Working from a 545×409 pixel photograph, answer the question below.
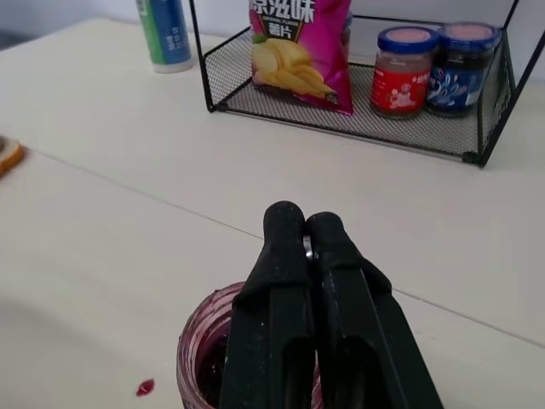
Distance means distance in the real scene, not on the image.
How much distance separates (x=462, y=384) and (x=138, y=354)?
18.3cm

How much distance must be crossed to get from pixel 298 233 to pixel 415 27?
360mm

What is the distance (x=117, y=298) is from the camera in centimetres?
22.6

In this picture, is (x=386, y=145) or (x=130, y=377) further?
(x=386, y=145)

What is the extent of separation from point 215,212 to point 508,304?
0.22m

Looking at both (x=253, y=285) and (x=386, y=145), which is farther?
(x=386, y=145)

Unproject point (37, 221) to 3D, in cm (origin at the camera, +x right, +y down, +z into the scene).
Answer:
(-20.2, 1.3, 28.7)

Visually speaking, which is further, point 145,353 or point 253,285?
point 145,353

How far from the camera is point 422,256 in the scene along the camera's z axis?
9.38 inches

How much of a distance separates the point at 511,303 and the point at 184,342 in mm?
203

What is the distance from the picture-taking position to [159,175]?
324mm

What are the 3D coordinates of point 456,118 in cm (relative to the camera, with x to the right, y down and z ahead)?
(21.1, -9.7, 36.9)

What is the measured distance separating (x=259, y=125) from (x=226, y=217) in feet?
0.48

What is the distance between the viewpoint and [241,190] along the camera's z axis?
0.30 meters

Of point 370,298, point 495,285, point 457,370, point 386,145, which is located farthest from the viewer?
point 386,145

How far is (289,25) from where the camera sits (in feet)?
1.05

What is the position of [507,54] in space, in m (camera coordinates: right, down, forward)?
(0.241, -0.151, 0.330)

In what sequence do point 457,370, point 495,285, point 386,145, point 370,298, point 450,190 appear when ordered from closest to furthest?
point 370,298
point 457,370
point 495,285
point 450,190
point 386,145

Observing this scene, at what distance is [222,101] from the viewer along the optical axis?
1.368 feet

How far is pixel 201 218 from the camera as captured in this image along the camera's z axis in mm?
278

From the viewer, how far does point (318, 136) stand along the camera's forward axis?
0.36 meters

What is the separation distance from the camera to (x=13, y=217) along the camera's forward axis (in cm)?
29.2

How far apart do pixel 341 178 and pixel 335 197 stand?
0.088 ft
